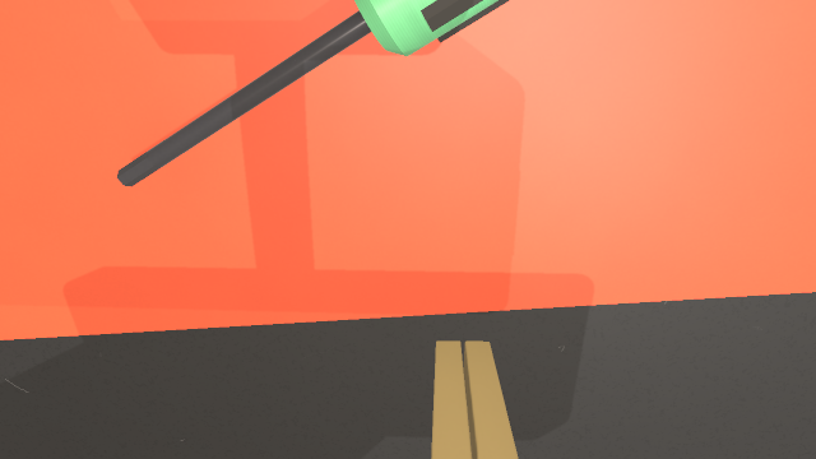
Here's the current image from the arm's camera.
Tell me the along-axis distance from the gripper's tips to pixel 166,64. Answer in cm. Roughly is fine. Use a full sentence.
The forward distance from the fingertips along the approach axis to pixel 166,64 is 3 centimetres.

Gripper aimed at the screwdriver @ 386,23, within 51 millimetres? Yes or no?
No.

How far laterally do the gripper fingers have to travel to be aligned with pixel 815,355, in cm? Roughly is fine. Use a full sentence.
Lining my fingers up with pixel 815,355 takes a sideways move of 11 centimetres right.

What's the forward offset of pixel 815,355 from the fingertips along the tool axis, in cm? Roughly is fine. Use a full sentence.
Pixel 815,355 lies ahead of the gripper tips, along the gripper axis, by 2 centimetres.

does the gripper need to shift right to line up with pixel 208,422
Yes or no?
No.

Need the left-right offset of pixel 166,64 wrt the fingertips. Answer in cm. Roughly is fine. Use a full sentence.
The left/right gap between the gripper fingers and pixel 166,64 measures 7 centimetres left.

